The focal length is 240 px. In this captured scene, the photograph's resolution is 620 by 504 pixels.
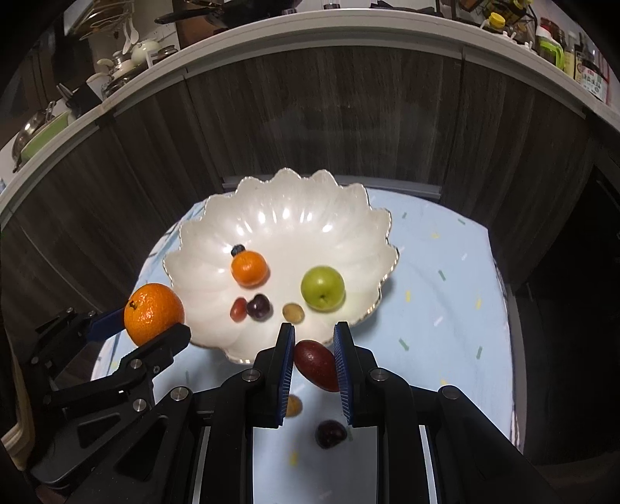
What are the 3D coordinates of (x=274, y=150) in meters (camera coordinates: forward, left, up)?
(0.514, 0.093, 0.276)

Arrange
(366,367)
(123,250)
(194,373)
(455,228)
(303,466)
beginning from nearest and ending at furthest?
1. (366,367)
2. (303,466)
3. (194,373)
4. (455,228)
5. (123,250)

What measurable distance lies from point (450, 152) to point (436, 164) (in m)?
0.045

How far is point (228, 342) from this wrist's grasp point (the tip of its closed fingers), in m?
0.143

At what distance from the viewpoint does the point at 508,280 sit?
645 millimetres

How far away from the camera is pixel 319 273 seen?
24.9cm

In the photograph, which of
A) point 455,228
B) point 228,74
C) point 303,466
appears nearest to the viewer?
point 303,466

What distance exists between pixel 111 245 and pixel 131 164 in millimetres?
290

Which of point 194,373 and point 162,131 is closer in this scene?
point 194,373

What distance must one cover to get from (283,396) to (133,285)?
932 mm

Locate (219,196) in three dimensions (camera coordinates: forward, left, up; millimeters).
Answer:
(336, 144, 108)

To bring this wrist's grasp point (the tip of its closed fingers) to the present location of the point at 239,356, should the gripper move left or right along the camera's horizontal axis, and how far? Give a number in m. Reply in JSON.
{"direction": "left", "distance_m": 0.066}

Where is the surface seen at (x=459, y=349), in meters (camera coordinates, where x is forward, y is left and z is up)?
(0.219, -0.163, -0.092)

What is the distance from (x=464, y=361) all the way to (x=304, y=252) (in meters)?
0.247

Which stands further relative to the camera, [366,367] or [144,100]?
[144,100]

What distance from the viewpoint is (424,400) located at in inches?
2.56

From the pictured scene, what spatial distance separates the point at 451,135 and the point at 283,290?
44.6cm

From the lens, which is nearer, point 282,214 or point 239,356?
point 239,356

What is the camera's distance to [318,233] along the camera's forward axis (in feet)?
1.134

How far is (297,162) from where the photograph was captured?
1.734 feet

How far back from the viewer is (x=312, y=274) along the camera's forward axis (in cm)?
25.1

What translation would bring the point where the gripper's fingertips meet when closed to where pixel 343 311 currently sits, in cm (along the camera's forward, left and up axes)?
(12.5, -3.1, -1.1)

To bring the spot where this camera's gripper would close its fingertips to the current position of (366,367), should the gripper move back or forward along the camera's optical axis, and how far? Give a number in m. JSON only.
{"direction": "back", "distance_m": 0.046}

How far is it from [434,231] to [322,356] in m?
0.298

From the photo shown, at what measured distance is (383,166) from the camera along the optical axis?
48.7 centimetres

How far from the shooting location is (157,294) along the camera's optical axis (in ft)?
0.425

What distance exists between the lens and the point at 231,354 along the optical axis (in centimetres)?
19.4
